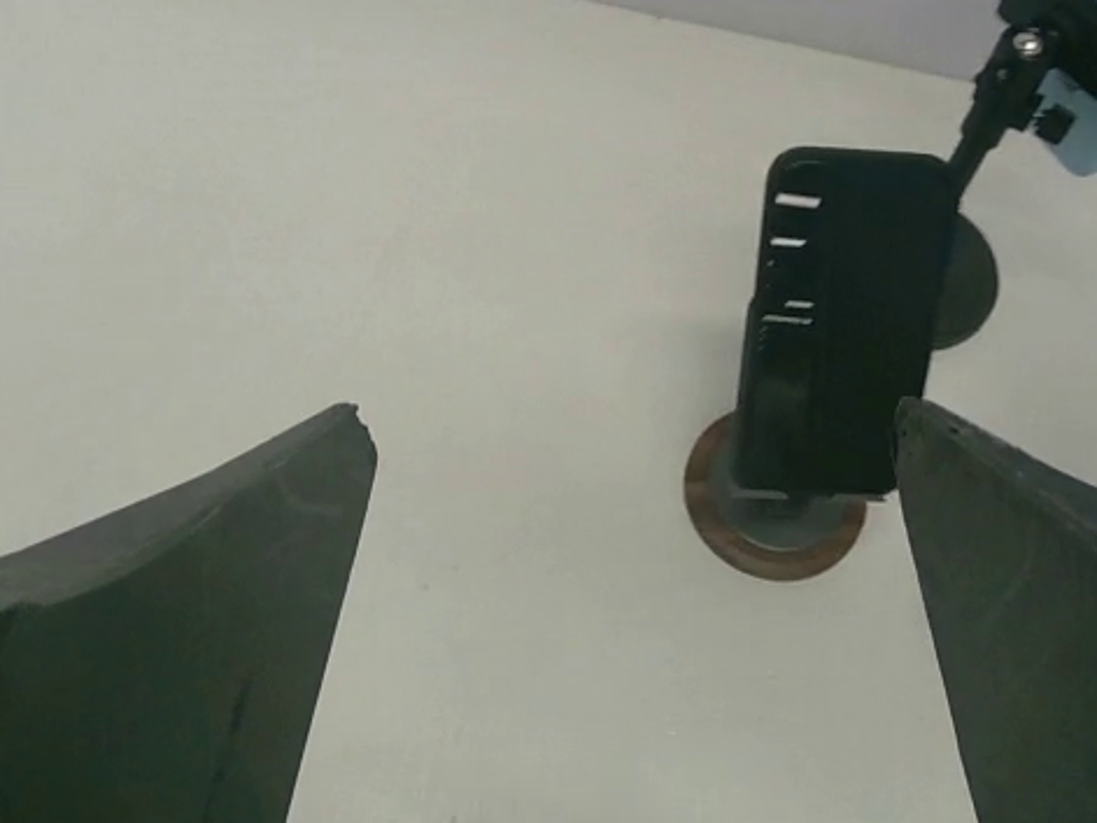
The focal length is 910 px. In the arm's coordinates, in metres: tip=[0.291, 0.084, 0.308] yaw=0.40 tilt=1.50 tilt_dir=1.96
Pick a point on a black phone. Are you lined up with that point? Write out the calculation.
Black phone: at (858, 222)
Going straight down, the gripper lands at: (586, 752)
Error right in the image ≈ 0.097 m
Error up in the image ≈ 0.162 m
Image right, in the arm's axes = (cos(yaw), sin(yaw)) = (cos(0.40), sin(0.40)) = (0.921, 0.389)
Image up, in the arm's axes = (-sin(yaw), cos(yaw)) = (-0.389, 0.921)
Move = error right * image right + error up * image up = 0.097 * (0.921, 0.389) + 0.162 * (-0.389, 0.921) = (0.026, 0.187) m
New position = tip + move = (0.291, 0.084) + (0.026, 0.187) = (0.317, 0.271) m
Length of the move = sqrt(0.026^2 + 0.187^2) = 0.189 m
Lined up (within 0.02 m)? 0.189 >= 0.02, so no
